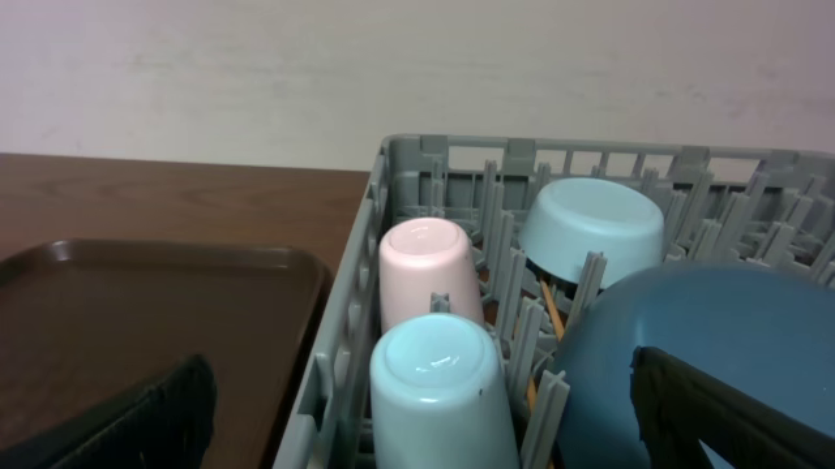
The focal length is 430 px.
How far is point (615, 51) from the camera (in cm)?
51.1
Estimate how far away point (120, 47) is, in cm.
56.6
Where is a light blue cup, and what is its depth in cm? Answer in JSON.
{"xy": [441, 422], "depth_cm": 16.5}
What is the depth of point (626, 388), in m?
0.18
